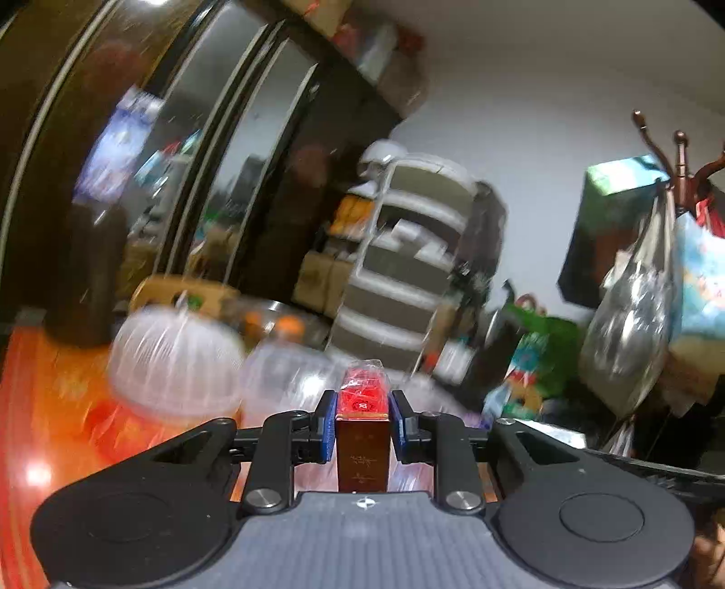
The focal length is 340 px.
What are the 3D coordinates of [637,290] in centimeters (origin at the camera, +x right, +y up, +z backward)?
(63.1, 6.9, -57.7)

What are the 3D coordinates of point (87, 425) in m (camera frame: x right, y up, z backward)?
(-0.334, -0.127, -0.293)

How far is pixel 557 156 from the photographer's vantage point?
4.218ft

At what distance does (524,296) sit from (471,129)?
3.089 ft

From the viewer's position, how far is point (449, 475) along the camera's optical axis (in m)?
0.07

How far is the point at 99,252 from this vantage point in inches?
16.53

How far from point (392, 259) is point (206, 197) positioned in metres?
0.78

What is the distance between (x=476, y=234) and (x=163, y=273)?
1.16 meters

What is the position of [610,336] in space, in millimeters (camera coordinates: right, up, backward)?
(545, -35, -592)

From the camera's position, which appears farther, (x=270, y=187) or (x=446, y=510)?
(x=270, y=187)

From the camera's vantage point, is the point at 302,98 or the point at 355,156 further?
the point at 355,156

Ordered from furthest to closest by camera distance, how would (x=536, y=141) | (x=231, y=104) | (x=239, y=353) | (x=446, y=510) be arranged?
(x=536, y=141) → (x=231, y=104) → (x=239, y=353) → (x=446, y=510)

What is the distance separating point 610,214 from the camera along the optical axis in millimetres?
721

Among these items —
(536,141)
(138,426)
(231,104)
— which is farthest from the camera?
(536,141)

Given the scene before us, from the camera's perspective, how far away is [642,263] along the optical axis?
59.9 centimetres

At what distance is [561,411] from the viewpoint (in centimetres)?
97.6

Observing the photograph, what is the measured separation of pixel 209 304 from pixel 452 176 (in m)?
0.72

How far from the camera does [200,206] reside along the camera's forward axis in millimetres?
1067

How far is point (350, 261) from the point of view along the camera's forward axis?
1.45 meters

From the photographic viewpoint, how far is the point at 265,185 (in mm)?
1251

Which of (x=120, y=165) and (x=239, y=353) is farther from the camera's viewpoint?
(x=120, y=165)

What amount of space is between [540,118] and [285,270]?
4.977 feet

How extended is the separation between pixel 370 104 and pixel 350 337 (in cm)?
139.1
